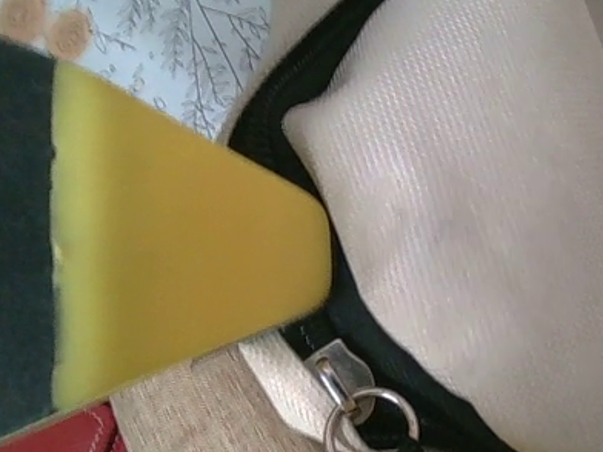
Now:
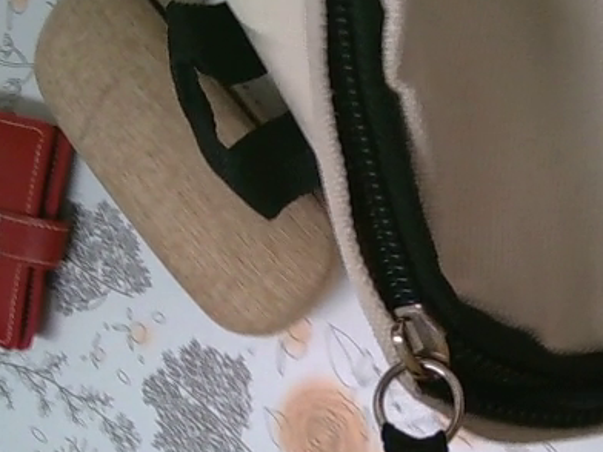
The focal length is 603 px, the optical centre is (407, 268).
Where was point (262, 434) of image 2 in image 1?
out of view
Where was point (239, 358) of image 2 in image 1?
out of view
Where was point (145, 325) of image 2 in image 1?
out of view
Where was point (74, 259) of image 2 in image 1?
out of view
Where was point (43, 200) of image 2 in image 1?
out of view
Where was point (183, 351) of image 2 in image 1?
out of view
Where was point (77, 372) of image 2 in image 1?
out of view
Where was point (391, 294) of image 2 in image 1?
moved
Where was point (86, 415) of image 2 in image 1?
out of view
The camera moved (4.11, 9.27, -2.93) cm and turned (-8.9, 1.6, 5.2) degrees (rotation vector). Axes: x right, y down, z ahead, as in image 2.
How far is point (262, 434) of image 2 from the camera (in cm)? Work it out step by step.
Match in image 1: out of view, so can't triangulate
Depth by eye ≈ 24.4 cm
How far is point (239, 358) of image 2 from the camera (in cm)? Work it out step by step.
Match in image 1: out of view, so can't triangulate
Depth by eye ≈ 24.6 cm
